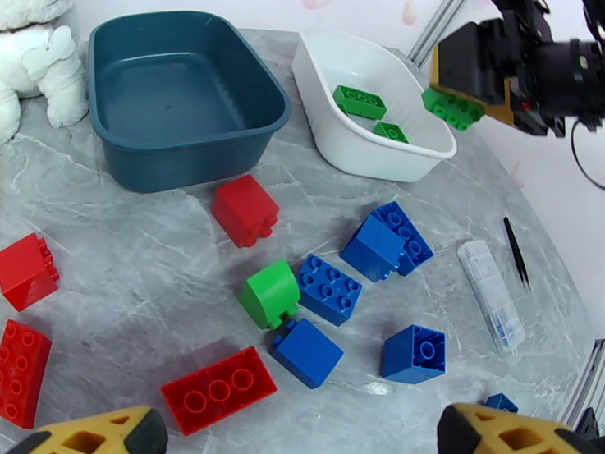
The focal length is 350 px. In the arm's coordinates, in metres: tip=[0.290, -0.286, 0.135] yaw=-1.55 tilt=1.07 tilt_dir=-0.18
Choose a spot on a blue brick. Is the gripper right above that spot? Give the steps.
Blue brick: pixel (414, 352)
Where the gripper would land: (235, 435)
Error right in the picture ≈ 0.114 m
Error up in the picture ≈ 0.056 m
Picture right, in the arm's axes = (cos(yaw), sin(yaw)) = (cos(-1.55), sin(-1.55)) = (0.021, -1.000)
Picture up, in the arm's axes = (-sin(yaw), cos(yaw)) = (1.000, 0.021)
Move = error right × picture right + error up × picture up = 0.114 × (0.021, -1.000) + 0.056 × (1.000, 0.021) = (0.058, -0.113) m
New position = tip + move = (0.290, -0.286) + (0.058, -0.113) = (0.348, -0.399) m
Length of the move = √(0.058² + (-0.113)²) = 0.127 m
Lined up (within 0.02 m)? 0.127 ≥ 0.02, so no
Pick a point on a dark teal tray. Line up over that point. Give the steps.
Dark teal tray: pixel (189, 107)
Where the gripper would land: (235, 435)
Error right in the picture ≈ -0.082 m
Error up in the picture ≈ 0.287 m
Picture right, in the arm's axes = (cos(yaw), sin(yaw)) = (cos(-1.55), sin(-1.55)) = (0.021, -1.000)
Picture up, in the arm's axes = (-sin(yaw), cos(yaw)) = (1.000, 0.021)
Move = error right × picture right + error up × picture up = -0.082 × (0.021, -1.000) + 0.287 × (1.000, 0.021) = (0.285, 0.088) m
New position = tip + move = (0.290, -0.286) + (0.285, 0.088) = (0.575, -0.198) m
Length of the move = √(0.285² + 0.088²) = 0.298 m
Lined up before moving (within 0.02 m)? 0.298 ≥ 0.02, so no
